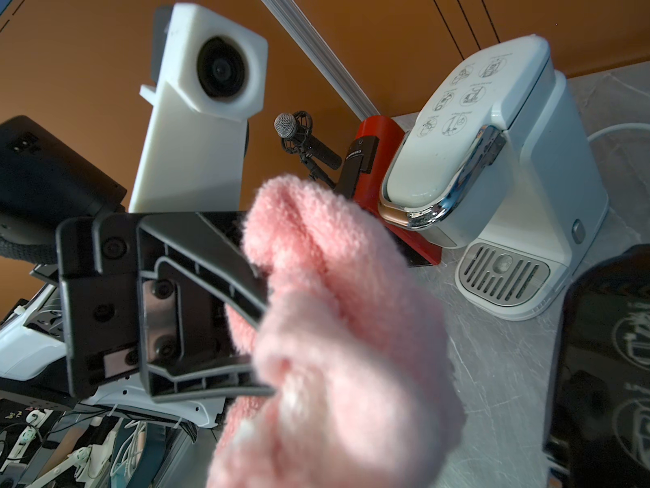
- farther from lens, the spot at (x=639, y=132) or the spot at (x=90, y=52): spot at (x=90, y=52)
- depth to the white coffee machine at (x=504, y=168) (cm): 25.5
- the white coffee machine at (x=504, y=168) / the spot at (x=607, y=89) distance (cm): 33.9
